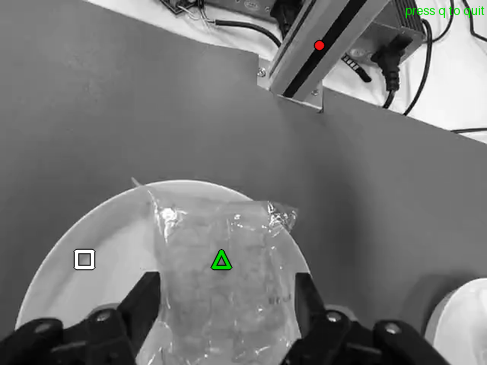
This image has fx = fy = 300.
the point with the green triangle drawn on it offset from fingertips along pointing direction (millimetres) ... 18
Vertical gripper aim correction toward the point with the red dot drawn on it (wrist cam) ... up
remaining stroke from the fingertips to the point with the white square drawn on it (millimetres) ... 30
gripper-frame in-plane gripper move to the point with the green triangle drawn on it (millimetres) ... 6 to the left, 6 up
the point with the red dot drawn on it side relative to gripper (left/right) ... right
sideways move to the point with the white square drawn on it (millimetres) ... 95 to the left
